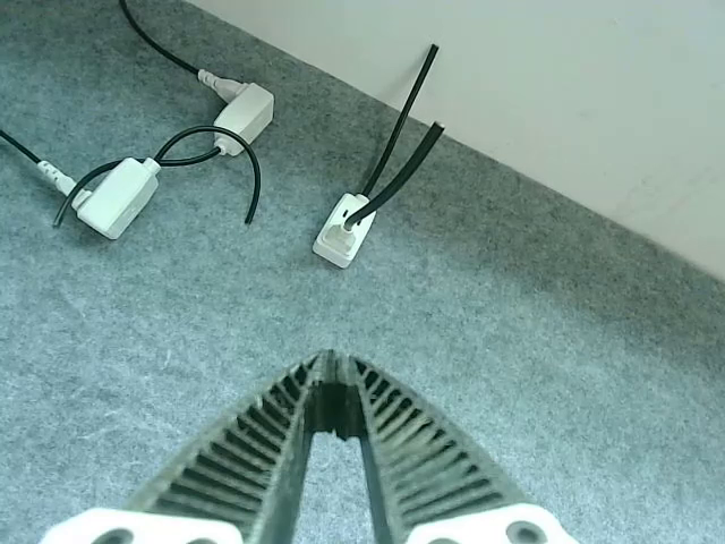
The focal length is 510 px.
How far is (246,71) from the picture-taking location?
1.396 feet

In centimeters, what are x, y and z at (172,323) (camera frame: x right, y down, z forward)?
(-13.4, 3.3, 33.6)

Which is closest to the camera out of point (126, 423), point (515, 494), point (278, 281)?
point (515, 494)

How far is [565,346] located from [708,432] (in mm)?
141

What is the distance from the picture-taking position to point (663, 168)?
400mm

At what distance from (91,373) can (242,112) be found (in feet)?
0.678

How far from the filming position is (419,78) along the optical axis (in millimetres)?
390

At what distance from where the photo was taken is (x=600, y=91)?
357 millimetres

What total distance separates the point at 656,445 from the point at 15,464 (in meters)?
0.439

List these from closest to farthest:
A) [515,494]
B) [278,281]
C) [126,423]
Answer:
[515,494], [126,423], [278,281]

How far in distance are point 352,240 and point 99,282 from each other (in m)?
0.168

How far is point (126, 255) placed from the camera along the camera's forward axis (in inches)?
13.54

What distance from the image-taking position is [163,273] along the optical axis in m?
0.346

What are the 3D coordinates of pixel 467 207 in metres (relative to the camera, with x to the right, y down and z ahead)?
(0.077, -0.056, 0.437)

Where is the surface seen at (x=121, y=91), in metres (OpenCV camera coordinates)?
(-0.193, -0.138, 0.389)

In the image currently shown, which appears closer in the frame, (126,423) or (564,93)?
(126,423)

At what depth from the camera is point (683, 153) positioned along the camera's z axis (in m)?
0.381

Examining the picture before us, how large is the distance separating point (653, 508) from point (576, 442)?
0.248ft

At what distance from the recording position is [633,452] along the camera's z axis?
1.301 ft

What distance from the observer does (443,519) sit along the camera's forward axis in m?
0.082

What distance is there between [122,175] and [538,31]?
28.4cm

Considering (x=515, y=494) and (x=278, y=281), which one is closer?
(x=515, y=494)

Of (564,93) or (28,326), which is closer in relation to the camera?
(28,326)
